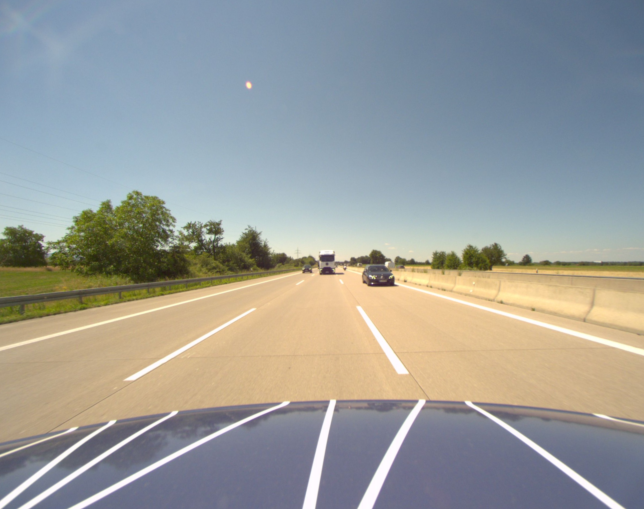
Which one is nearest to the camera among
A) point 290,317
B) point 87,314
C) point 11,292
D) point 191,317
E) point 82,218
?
point 290,317

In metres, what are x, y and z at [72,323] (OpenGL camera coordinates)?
(-7.88, -2.21, -8.60)

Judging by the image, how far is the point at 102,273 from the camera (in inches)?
1029

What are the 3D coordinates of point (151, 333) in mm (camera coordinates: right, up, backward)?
(-4373, -2054, -6880)

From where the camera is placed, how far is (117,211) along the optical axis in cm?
2694

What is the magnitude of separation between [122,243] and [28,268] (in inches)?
2542

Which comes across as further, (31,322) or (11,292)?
(11,292)

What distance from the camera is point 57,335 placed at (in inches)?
278

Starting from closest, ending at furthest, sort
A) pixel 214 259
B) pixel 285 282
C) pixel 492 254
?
pixel 285 282 → pixel 214 259 → pixel 492 254

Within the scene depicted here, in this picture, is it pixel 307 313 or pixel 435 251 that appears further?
pixel 435 251

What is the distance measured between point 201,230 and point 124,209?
23763 mm

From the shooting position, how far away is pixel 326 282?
923 inches

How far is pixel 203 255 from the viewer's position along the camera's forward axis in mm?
41831

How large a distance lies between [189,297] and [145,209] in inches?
765

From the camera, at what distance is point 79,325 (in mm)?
8206

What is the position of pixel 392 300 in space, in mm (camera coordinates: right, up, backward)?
(3232, -2082, -11665)

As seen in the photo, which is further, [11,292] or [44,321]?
[11,292]

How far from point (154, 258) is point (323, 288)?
22628 mm

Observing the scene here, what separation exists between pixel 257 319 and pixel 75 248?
29.2m

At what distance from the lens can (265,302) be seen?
11845mm

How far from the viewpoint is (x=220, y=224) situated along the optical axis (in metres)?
51.7

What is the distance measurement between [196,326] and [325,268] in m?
34.7

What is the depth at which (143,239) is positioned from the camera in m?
26.8
